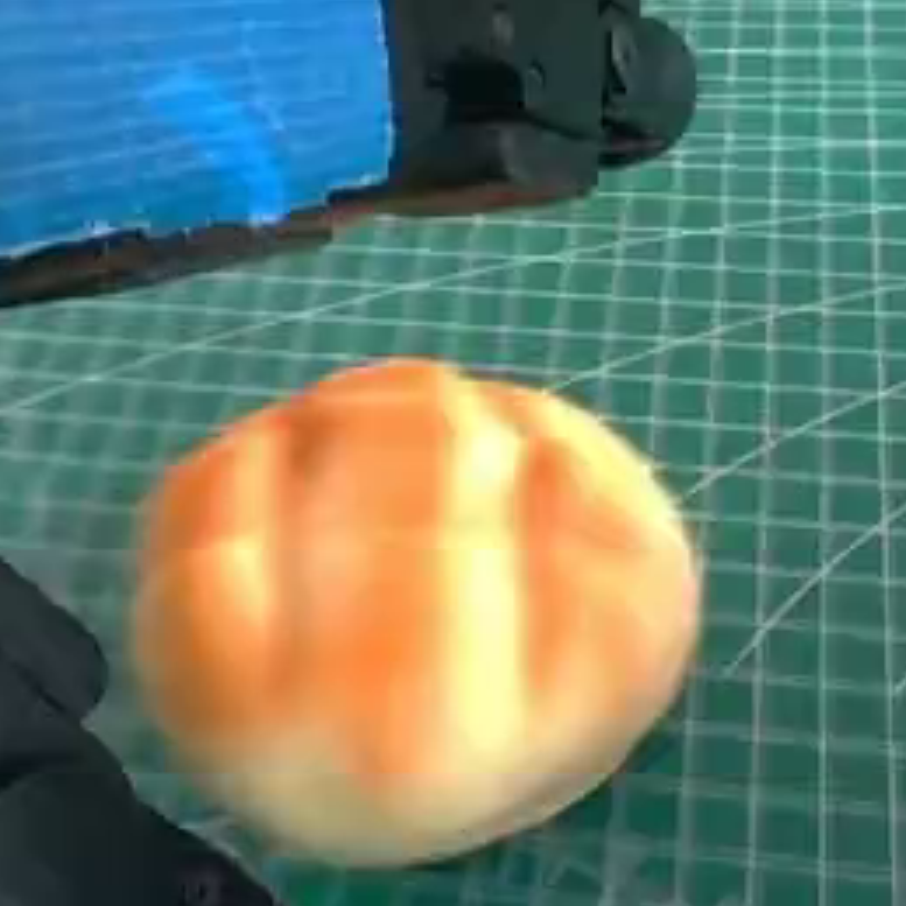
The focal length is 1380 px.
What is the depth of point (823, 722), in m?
0.201
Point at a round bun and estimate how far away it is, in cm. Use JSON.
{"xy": [411, 610], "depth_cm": 16.7}
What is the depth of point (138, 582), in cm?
18.3
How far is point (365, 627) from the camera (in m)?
0.167
